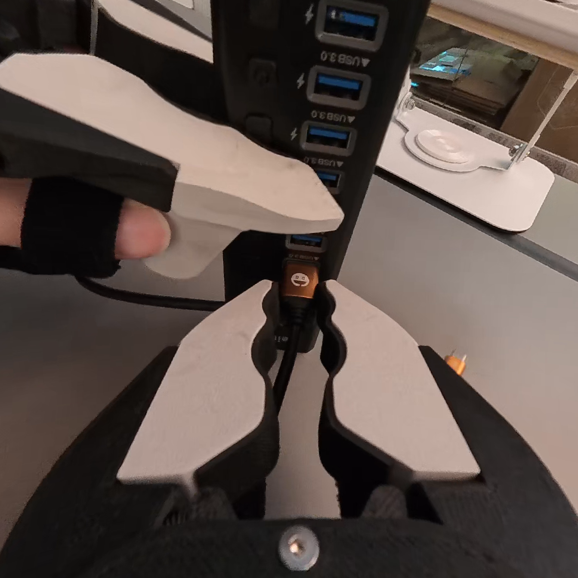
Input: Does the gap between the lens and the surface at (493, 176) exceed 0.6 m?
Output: no
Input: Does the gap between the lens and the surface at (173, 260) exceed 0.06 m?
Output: yes
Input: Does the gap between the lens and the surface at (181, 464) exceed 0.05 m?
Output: yes
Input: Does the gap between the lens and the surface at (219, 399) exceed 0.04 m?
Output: yes
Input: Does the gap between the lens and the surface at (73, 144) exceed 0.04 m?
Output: yes
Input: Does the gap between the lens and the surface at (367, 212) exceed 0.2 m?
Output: yes
